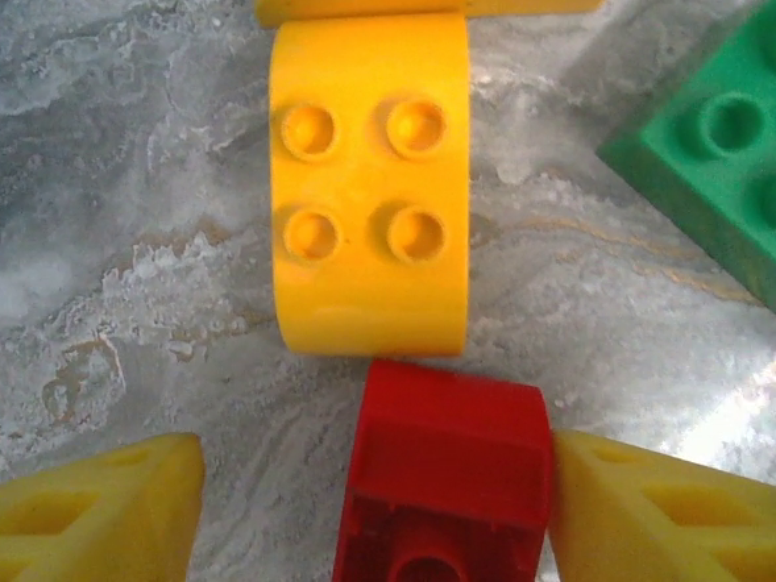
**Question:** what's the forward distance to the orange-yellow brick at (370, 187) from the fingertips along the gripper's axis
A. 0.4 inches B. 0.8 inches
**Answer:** A

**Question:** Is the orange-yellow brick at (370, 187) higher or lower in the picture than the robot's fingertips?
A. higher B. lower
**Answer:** A

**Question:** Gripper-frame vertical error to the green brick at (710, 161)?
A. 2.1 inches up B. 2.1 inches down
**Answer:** A

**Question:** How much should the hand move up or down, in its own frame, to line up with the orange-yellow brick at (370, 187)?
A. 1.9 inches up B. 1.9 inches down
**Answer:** A

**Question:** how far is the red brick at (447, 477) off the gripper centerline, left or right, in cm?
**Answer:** 1.3 centimeters to the right

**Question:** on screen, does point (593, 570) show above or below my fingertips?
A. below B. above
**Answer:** A

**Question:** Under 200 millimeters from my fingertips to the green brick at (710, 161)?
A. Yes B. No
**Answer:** A

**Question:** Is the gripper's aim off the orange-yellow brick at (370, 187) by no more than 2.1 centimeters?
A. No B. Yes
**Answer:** A

